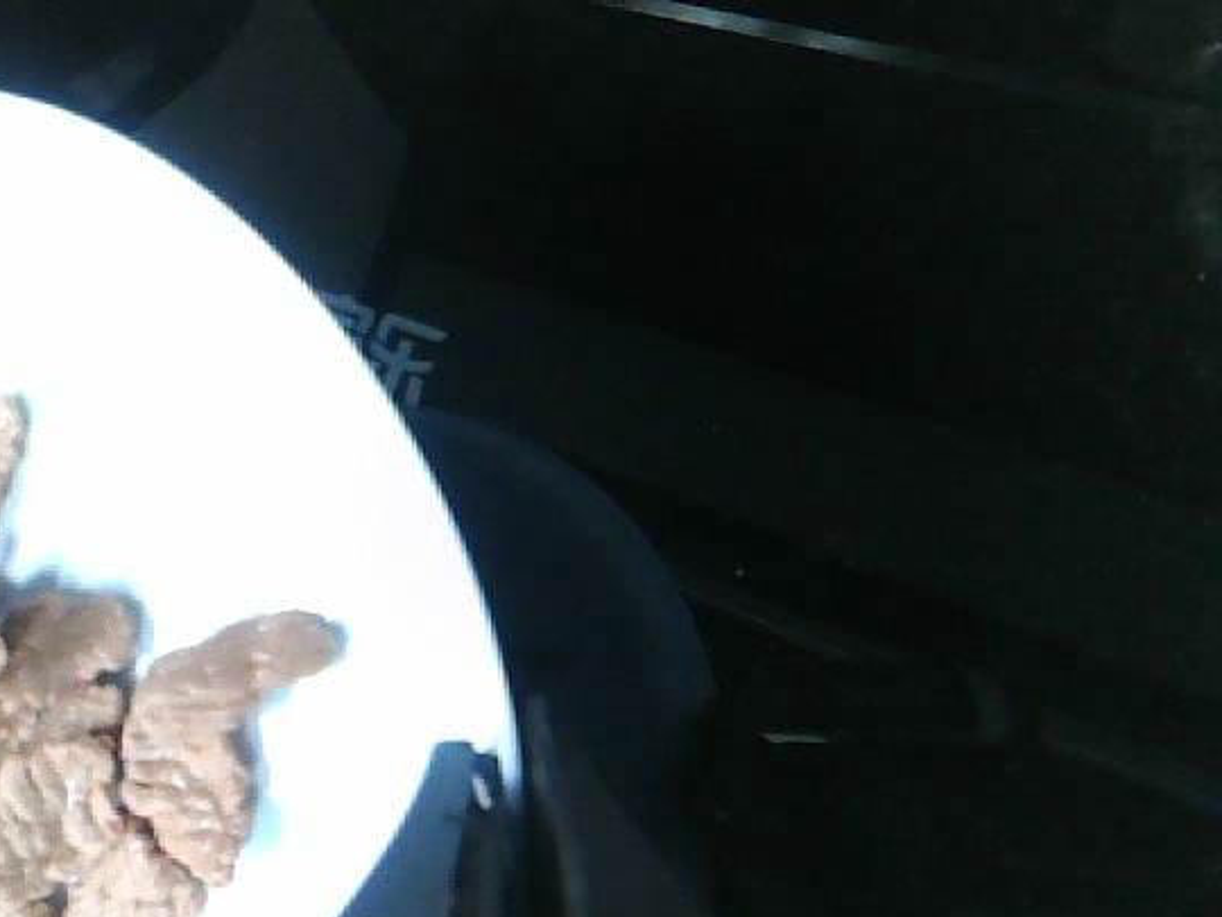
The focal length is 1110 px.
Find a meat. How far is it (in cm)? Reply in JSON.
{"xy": [188, 780], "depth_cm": 13.6}
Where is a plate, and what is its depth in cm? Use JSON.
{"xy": [222, 469], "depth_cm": 13.4}
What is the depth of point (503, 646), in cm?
17.6
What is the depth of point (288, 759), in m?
0.134
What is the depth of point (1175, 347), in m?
0.165
